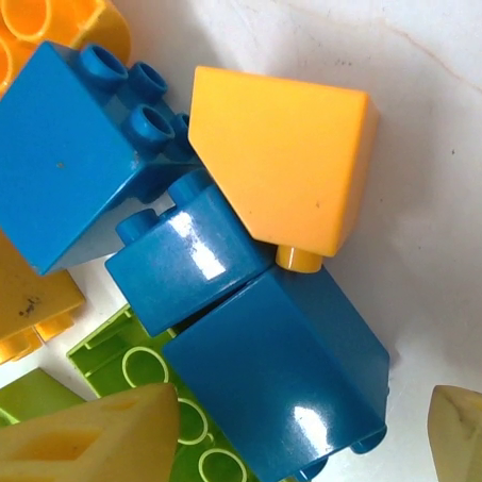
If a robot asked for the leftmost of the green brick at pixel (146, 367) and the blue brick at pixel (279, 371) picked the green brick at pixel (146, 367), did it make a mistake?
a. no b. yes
a. no
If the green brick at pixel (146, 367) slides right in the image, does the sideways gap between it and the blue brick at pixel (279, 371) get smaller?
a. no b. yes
b. yes
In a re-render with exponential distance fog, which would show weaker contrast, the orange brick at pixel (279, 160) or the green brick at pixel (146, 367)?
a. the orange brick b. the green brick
b. the green brick
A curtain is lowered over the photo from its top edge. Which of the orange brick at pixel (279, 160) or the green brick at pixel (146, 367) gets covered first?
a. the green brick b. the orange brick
b. the orange brick
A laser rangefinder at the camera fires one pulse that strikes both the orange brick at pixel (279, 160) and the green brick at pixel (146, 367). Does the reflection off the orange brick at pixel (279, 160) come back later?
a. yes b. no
b. no
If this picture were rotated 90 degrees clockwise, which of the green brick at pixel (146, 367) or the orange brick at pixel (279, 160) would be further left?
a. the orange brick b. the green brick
b. the green brick
